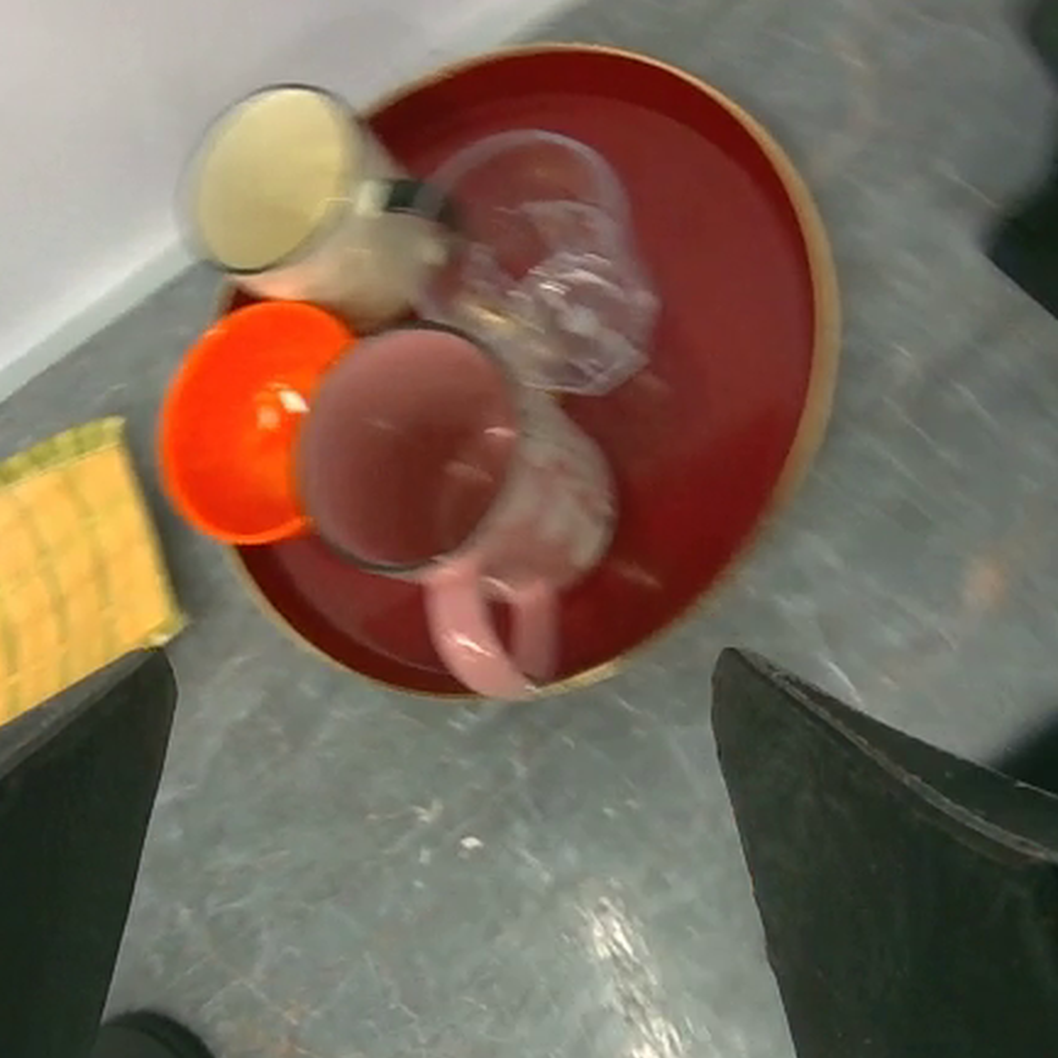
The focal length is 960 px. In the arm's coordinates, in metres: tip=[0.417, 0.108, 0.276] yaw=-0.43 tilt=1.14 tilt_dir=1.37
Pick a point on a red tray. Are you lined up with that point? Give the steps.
Red tray: pixel (709, 436)
Where the gripper would land if lowered straight down: (737, 718)
Gap right in the picture ~ -0.002 m
Gap up in the picture ~ 0.116 m
Picture right, in the arm's axes = (cos(yaw), sin(yaw)) = (cos(-0.43), sin(-0.43)) = (0.909, -0.417)
Picture up, in the arm's axes = (-sin(yaw), cos(yaw)) = (0.417, 0.909)
Move = gap right * picture right + gap up * picture up = -0.002 * (0.909, -0.417) + 0.116 * (0.417, 0.909) = (0.047, 0.106) m
Target = tip + move = (0.417, 0.108) + (0.047, 0.106) = (0.464, 0.214) m
Length of the move = sqrt(0.047**2 + 0.106**2) = 0.116 m
Lined up (within 0.02 m)? 0.116 >= 0.02, so no
